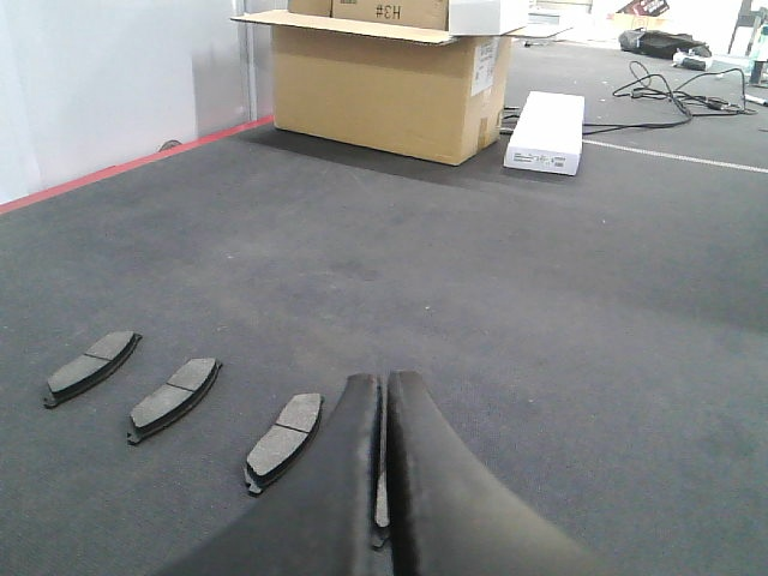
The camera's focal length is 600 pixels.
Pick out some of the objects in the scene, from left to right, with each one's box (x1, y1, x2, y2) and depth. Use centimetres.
- brown cardboard box: [236, 11, 510, 164], 113.5 cm
- white box: [504, 91, 584, 175], 122.8 cm
- black cable: [583, 60, 756, 136], 199.6 cm

